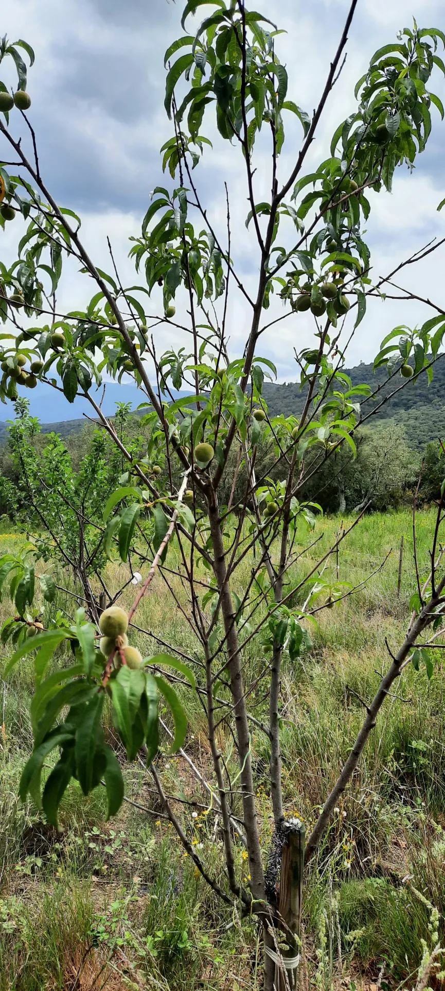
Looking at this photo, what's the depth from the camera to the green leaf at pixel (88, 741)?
68 centimeters
